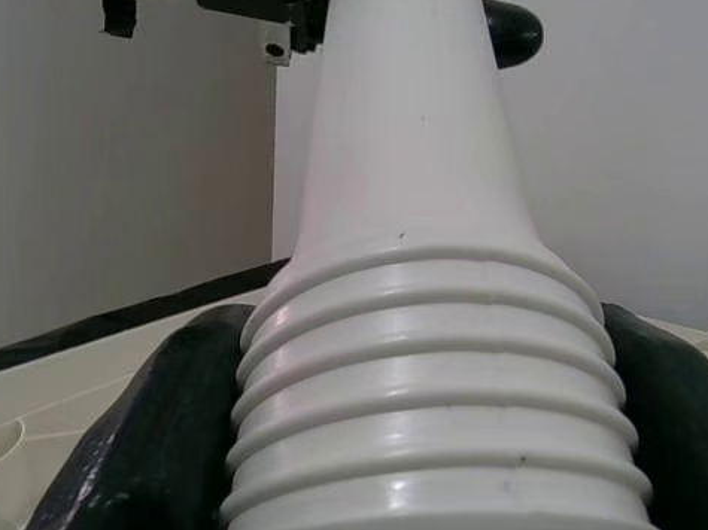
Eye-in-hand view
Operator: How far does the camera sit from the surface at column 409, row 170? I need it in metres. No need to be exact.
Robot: 0.07 m.
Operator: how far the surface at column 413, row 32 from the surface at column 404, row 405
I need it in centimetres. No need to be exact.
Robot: 7 cm.
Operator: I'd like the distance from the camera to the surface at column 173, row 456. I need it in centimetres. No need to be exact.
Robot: 6 cm.
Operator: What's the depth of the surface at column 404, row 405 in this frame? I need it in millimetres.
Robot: 55 mm.
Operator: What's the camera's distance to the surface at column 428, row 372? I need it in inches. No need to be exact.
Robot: 2 in.
